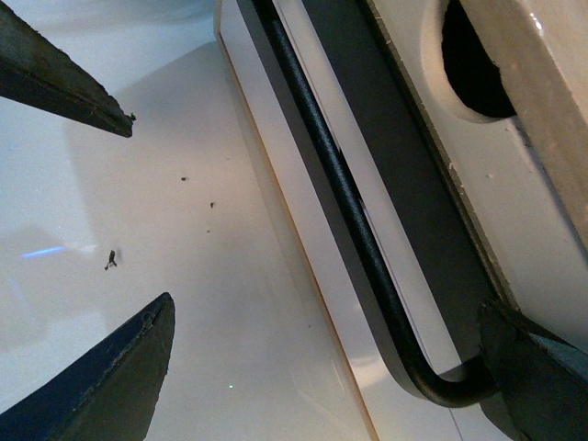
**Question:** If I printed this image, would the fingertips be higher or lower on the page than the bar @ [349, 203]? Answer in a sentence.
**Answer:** The fingertips are lower in the image.

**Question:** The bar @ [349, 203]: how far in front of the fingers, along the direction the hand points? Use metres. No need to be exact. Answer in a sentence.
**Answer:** In the pointing direction, the distance still to close between the jaws and the bar @ [349, 203] is 0.02 metres.

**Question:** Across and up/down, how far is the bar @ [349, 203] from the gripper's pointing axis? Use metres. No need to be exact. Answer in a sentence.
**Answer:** To line the gripper up with the bar @ [349, 203] in its own frame, it should move 0.01 metres to the right and 0.02 metres up.

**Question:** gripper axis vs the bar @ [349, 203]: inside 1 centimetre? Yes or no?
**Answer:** No.

